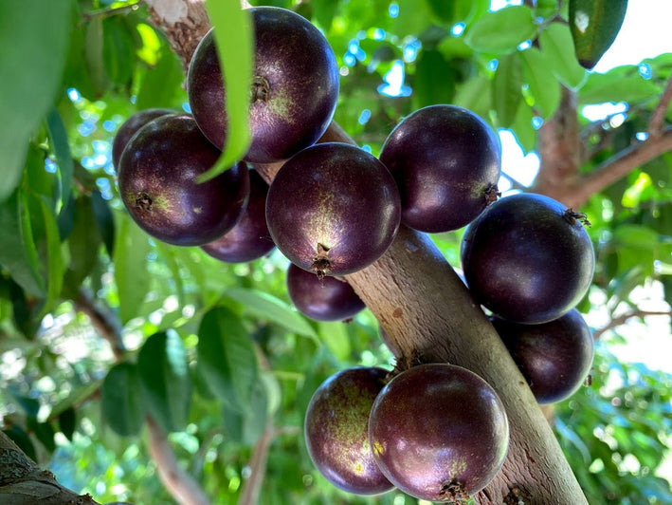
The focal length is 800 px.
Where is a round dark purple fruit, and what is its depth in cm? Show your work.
Location: (274, 86)
Opposite edges: (200, 126), (333, 52)
Size in the image = sqrt((333 - 200)^2 + (126 - 52)^2) = 152 px
Real size ≈ 2.8 cm
Depth = focal length * real size / size in the image = 800 * 2.8 / 152 = 14.7 cm
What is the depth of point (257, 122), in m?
0.146
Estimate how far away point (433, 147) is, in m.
0.161
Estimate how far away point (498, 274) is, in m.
0.164
